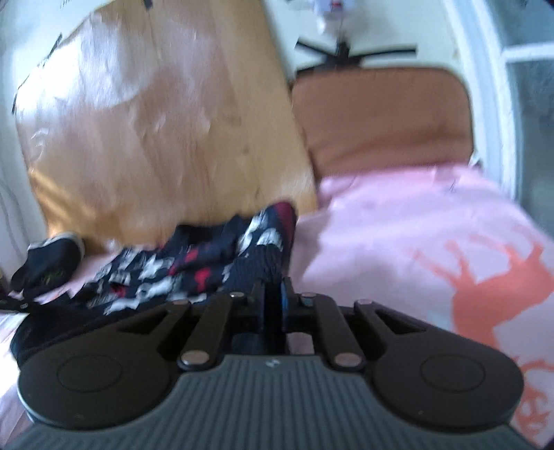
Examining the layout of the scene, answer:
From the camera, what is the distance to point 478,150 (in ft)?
1.11

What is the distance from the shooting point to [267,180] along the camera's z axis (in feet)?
1.21

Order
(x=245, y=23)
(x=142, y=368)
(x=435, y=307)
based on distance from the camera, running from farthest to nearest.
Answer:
(x=245, y=23) > (x=435, y=307) > (x=142, y=368)

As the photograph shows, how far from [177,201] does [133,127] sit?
0.15 m

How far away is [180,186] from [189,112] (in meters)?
0.12

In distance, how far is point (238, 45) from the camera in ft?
0.99

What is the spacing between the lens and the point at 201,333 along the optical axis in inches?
2.65

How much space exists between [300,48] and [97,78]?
363 mm

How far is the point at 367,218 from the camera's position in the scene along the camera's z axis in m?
0.35

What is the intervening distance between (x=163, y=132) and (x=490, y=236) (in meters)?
0.48

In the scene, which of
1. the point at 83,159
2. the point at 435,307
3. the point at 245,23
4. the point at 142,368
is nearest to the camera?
the point at 142,368

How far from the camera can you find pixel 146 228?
1.341 feet

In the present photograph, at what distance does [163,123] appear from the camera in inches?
13.64

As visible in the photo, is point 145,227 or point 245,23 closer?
point 245,23

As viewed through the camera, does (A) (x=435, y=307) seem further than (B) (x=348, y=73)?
No

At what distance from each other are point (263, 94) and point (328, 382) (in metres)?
0.36

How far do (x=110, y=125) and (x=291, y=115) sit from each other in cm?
31.0

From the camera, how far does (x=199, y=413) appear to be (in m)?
0.04

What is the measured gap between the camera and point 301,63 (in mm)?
314

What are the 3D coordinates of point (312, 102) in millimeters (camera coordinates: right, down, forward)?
(47, -186, 325)

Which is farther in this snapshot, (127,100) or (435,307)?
(127,100)

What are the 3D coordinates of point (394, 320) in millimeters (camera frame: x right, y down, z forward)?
(38, 28, 76)

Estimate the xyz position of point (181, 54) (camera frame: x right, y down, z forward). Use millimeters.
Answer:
(-152, -280, 306)
